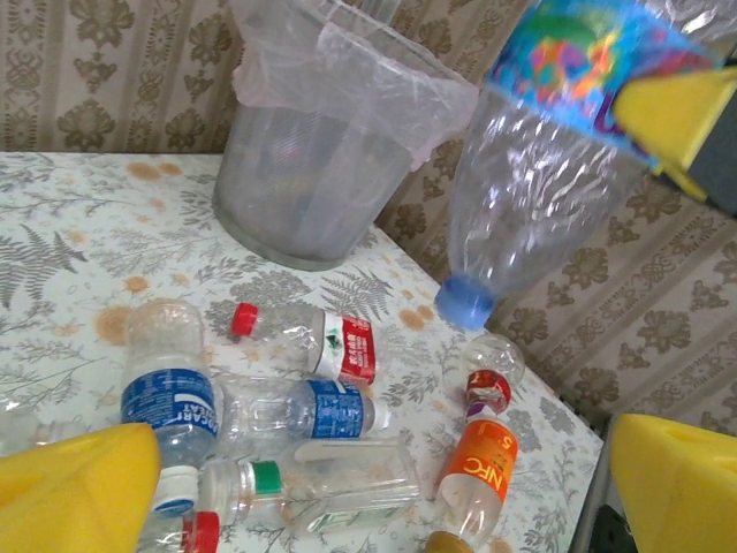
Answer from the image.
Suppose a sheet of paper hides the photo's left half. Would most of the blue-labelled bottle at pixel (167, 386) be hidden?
yes
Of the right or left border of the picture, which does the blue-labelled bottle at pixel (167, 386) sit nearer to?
left
